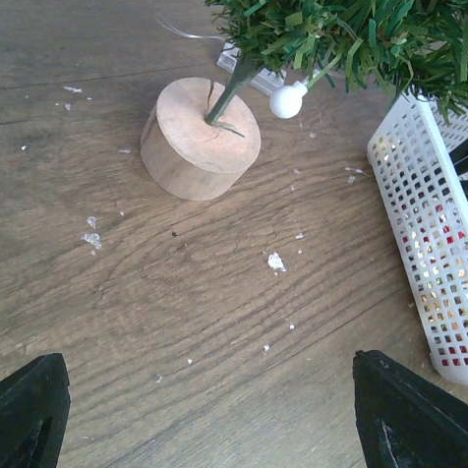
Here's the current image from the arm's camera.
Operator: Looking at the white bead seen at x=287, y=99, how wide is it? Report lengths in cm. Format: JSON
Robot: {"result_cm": 1.5}
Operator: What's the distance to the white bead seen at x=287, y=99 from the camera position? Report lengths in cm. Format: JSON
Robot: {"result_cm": 18.2}
